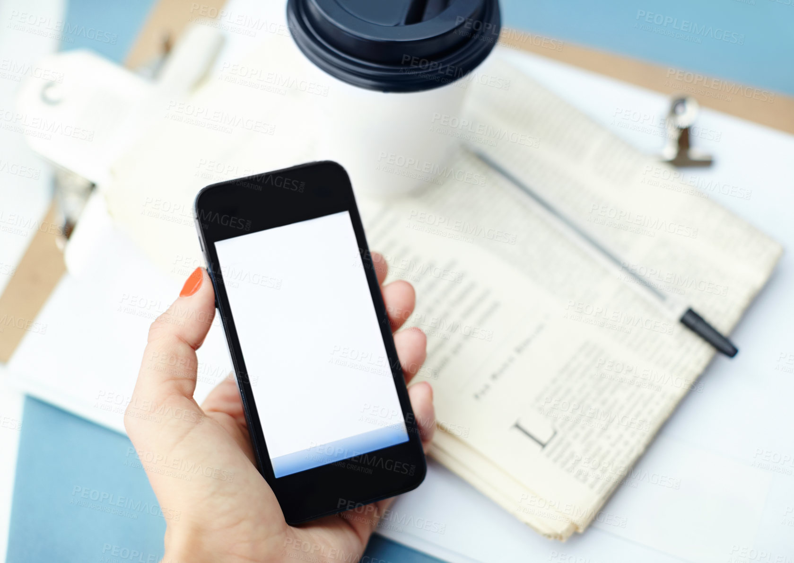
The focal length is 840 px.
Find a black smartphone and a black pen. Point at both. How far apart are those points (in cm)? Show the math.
Black smartphone: pixel (309, 339), depth ≈ 29.2 cm
Black pen: pixel (610, 256), depth ≈ 35.0 cm
Difference in the image plane ≈ 12.4 cm
Depth difference = 35.0 − 29.2 = 5.8 cm
Distance = √(difference in the image plane² + depth difference²) = √(12.4² + 5.8²) = 13.7 cm
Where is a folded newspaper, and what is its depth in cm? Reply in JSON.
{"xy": [504, 277], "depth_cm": 34.6}
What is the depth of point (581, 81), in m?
0.404
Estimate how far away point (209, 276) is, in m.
0.284
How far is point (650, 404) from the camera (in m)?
0.325
